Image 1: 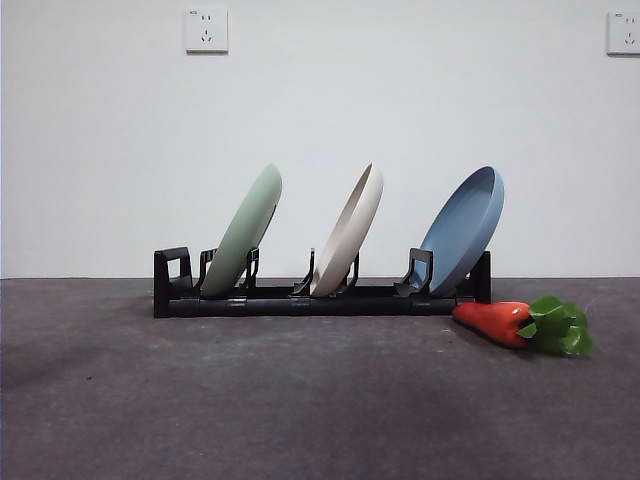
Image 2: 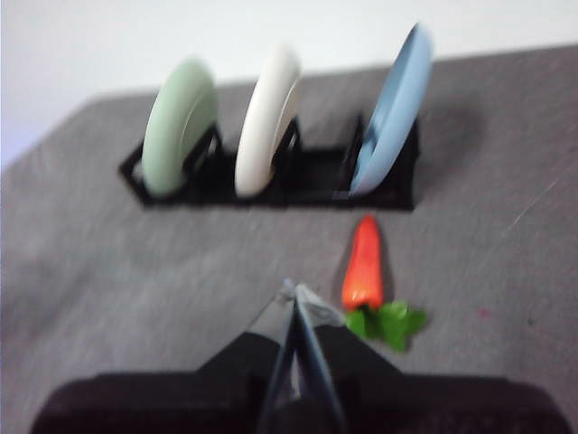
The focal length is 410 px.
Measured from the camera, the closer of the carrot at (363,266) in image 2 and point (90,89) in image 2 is the carrot at (363,266) in image 2.
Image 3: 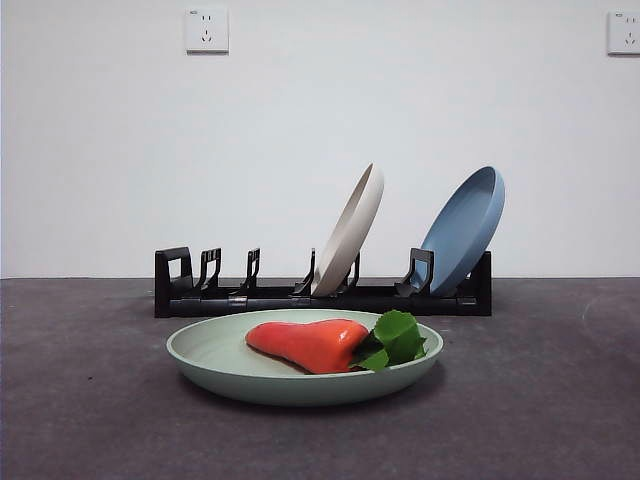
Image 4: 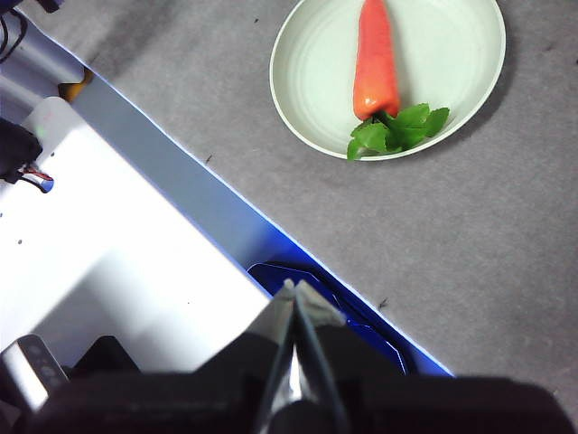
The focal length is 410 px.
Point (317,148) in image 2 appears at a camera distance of 58.0 centimetres.
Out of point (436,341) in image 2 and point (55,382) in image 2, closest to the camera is point (436,341) in image 2.
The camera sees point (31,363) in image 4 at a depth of 33.4 centimetres.
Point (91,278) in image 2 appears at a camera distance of 53.6 centimetres.
